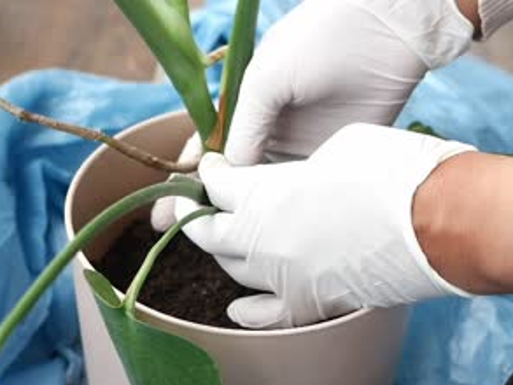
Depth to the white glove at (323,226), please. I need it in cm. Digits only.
75.2
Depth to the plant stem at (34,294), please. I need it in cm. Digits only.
65.2
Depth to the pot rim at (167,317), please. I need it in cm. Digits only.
74.1
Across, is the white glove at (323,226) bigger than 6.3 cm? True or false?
True.
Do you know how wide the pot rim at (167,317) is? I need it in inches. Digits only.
6.1
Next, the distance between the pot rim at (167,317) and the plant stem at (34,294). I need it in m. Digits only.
0.106
